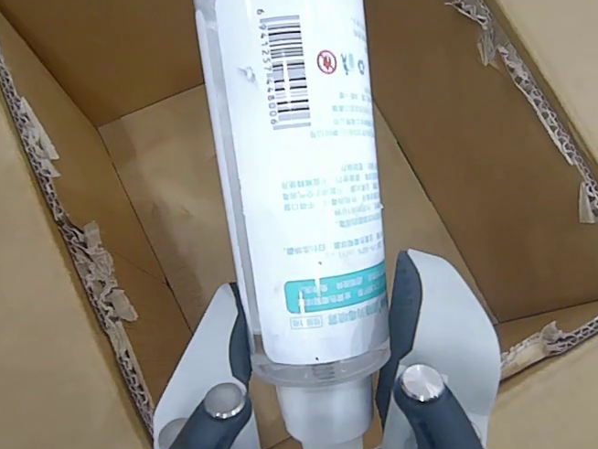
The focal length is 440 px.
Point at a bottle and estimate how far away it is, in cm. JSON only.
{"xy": [278, 15], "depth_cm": 9.1}
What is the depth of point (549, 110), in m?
0.218
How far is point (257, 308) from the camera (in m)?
0.104
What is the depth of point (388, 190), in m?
0.365
